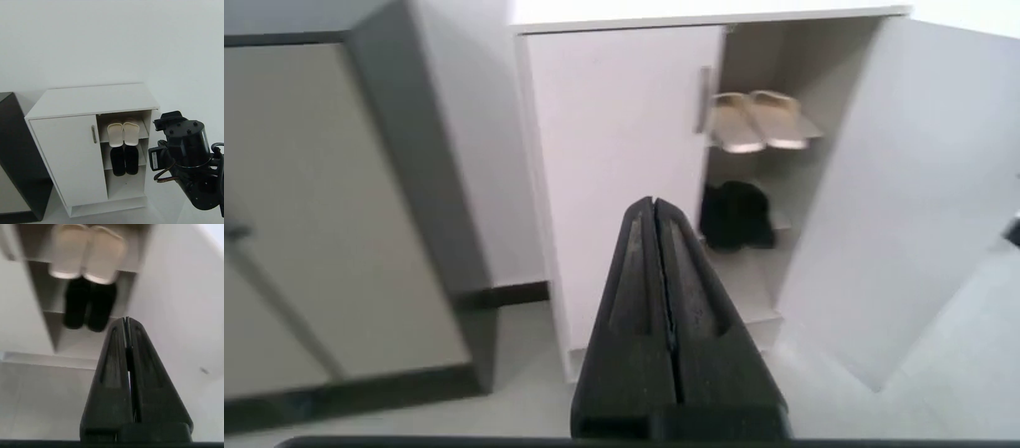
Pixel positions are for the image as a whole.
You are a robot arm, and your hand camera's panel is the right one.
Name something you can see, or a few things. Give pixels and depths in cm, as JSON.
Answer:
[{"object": "swung-out door", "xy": [920, 187], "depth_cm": 49.0}]

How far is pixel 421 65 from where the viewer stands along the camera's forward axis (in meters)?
0.581

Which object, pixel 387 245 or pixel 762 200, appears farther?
pixel 762 200

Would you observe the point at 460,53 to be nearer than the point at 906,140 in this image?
No

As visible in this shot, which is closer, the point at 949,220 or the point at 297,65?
the point at 297,65

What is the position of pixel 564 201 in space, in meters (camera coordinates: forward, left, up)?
(0.525, 0.077, 0.034)

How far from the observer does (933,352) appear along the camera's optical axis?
2.835ft

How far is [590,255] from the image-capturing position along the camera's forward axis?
0.593 m

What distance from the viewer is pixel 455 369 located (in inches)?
27.93

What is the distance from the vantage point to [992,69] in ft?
1.318

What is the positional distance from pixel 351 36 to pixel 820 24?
59.1 cm

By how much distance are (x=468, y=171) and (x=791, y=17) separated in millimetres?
568

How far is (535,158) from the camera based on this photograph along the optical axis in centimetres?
48.1

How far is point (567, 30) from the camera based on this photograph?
399 mm

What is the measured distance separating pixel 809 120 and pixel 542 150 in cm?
41.9

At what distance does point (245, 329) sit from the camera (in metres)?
0.563

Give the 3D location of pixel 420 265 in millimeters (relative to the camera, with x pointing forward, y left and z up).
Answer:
(551, 280, -52)

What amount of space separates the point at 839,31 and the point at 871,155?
0.175m
